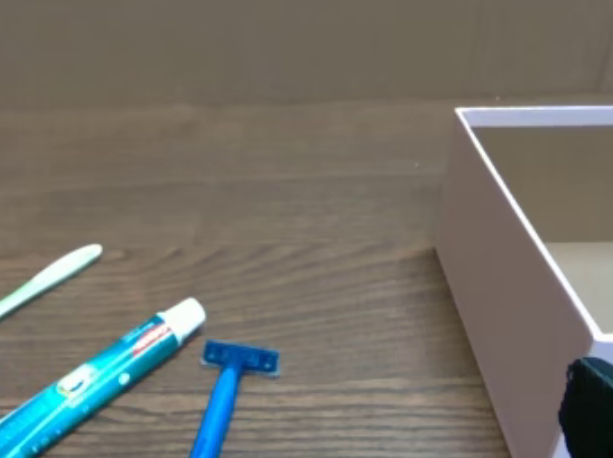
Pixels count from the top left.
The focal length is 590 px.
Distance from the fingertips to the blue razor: 0.221m.
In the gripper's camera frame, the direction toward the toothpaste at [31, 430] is down.
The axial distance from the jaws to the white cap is 0.182m.
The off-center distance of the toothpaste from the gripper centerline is 0.114m to the left.
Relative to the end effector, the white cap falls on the left.
